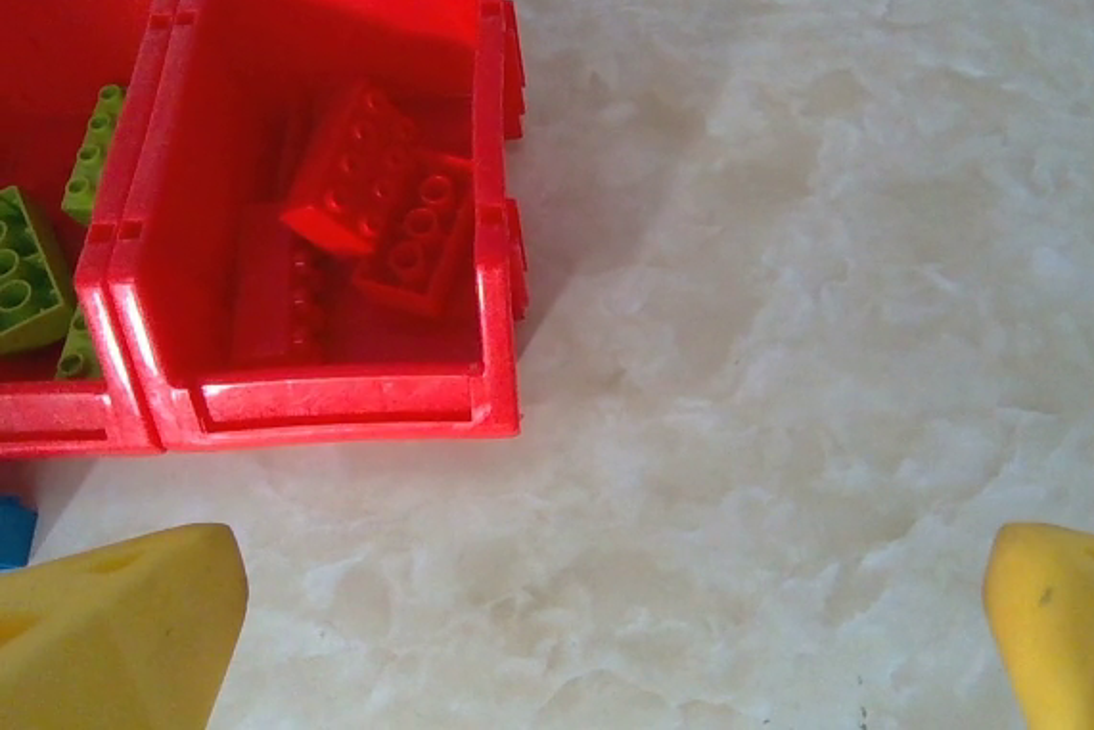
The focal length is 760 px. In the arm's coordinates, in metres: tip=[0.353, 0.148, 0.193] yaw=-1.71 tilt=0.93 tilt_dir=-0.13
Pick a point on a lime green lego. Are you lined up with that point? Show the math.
Lime green lego: at (35, 280)
Where the gripper would land if lowered vertically: (623, 629)
Error right in the picture ~ -0.228 m
Error up in the picture ~ 0.123 m
Picture right, in the arm's axes = (cos(yaw), sin(yaw)) = (cos(-1.71), sin(-1.71)) = (-0.139, -0.990)
Picture up, in the arm's axes = (-sin(yaw), cos(yaw)) = (0.990, -0.139)
Move = error right * picture right + error up * picture up = -0.228 * (-0.139, -0.990) + 0.123 * (0.990, -0.139) = (0.153, 0.209) m
Goal = tip + move = (0.353, 0.148) + (0.153, 0.209) = (0.506, 0.357) m
Length of the move = sqrt(0.153**2 + 0.209**2) = 0.259 m
Lined up (within 0.02 m)? 0.259 >= 0.02, so no
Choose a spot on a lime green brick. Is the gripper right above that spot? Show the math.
Lime green brick: at (79, 361)
Where the gripper would land if lowered vertically: (623, 629)
Error right in the picture ~ -0.197 m
Error up in the picture ~ 0.088 m
Picture right, in the arm's axes = (cos(yaw), sin(yaw)) = (cos(-1.71), sin(-1.71)) = (-0.139, -0.990)
Picture up, in the arm's axes = (-sin(yaw), cos(yaw)) = (0.990, -0.139)
Move = error right * picture right + error up * picture up = -0.197 * (-0.139, -0.990) + 0.088 * (0.990, -0.139) = (0.115, 0.183) m
Goal = tip + move = (0.353, 0.148) + (0.115, 0.183) = (0.468, 0.331) m
Length of the move = sqrt(0.115**2 + 0.183**2) = 0.216 m
Lined up (within 0.02 m)? 0.216 >= 0.02, so no
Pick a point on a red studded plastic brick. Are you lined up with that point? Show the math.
Red studded plastic brick: at (347, 188)
Where the gripper would land if lowered vertically: (623, 629)
Error right in the picture ~ -0.100 m
Error up in the picture ~ 0.146 m
Picture right, in the arm's axes = (cos(yaw), sin(yaw)) = (cos(-1.71), sin(-1.71)) = (-0.139, -0.990)
Picture up, in the arm's axes = (-sin(yaw), cos(yaw)) = (0.990, -0.139)
Move = error right * picture right + error up * picture up = -0.100 * (-0.139, -0.990) + 0.146 * (0.990, -0.139) = (0.158, 0.079) m
Goal = tip + move = (0.353, 0.148) + (0.158, 0.079) = (0.511, 0.227) m
Length of the move = sqrt(0.158**2 + 0.079**2) = 0.177 m
Lined up (within 0.02 m)? 0.177 >= 0.02, so no
